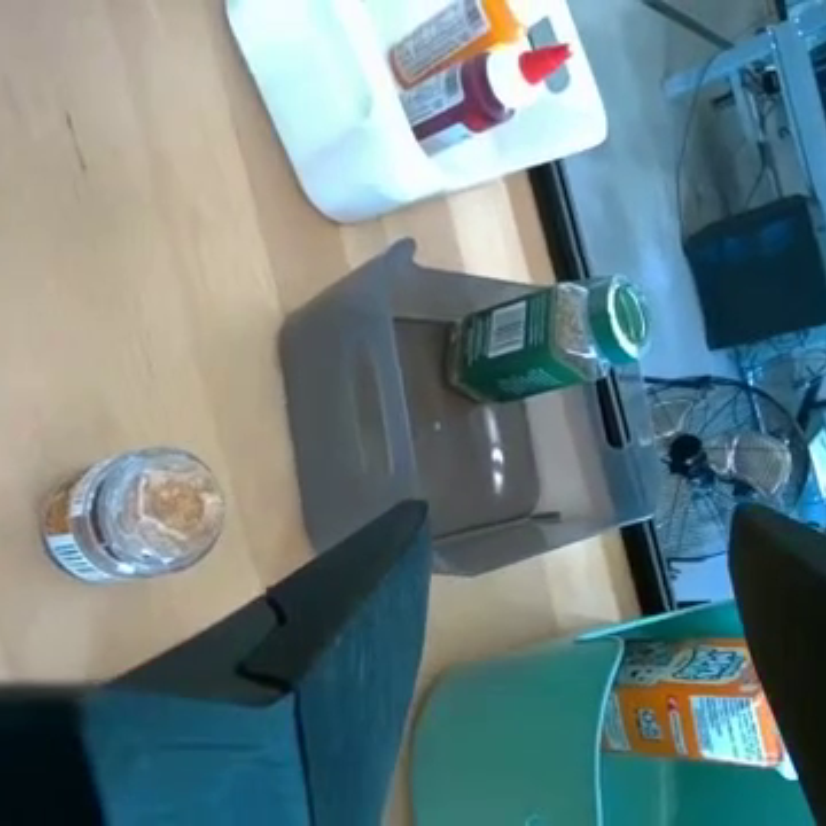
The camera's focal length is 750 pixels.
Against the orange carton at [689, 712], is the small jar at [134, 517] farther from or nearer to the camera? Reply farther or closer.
closer
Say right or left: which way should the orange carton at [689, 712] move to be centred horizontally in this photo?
left
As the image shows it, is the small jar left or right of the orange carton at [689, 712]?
left
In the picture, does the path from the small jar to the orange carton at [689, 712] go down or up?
down
